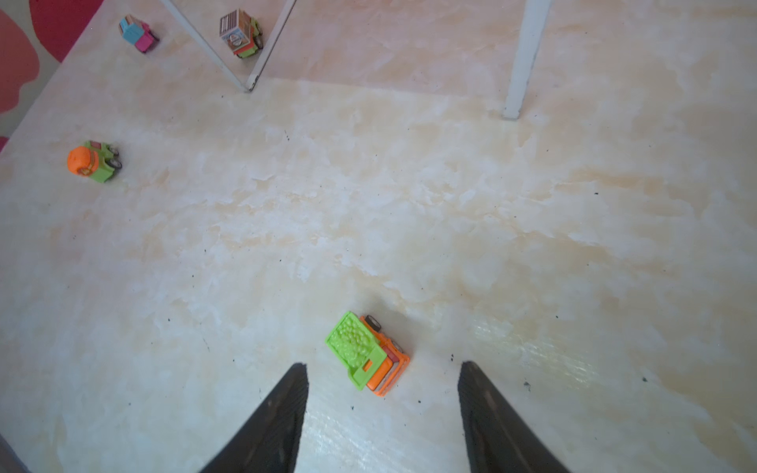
- Starting a slow upward pan at the bottom of the picture, which would a viewer see before the other: the green-and-orange dump truck at (x=365, y=352) or the orange drum at (x=92, y=162)?
- The green-and-orange dump truck
- In a camera frame with z pointing forward, is the z-offset from the orange drum at (x=92, y=162) to the green-and-orange dump truck at (x=365, y=352) negative or positive?
- Negative
- If you pan a magnifier downward starting at the photo's top edge, which of the green-and-orange dump truck at (x=365, y=352) or the orange drum at (x=92, y=162) does it pass over first?
- The orange drum
- If the camera pans steadily, which direction, left or right, makes the orange drum at (x=92, y=162) drop out of view soonest?
- Right
- To pan the camera from the orange drum at (x=92, y=162) toward the green-and-orange dump truck at (x=365, y=352), which way should it not turn, right or left?
- Left
